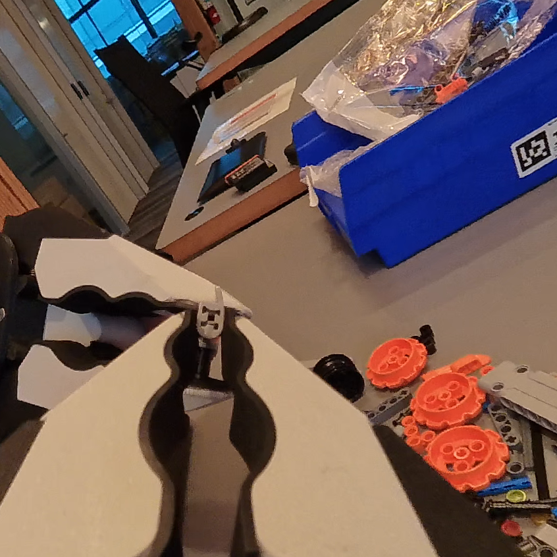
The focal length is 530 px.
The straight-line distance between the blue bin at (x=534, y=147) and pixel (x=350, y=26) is 1116mm.
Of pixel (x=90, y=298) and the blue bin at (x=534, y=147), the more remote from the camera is the blue bin at (x=534, y=147).
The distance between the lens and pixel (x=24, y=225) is 221mm.
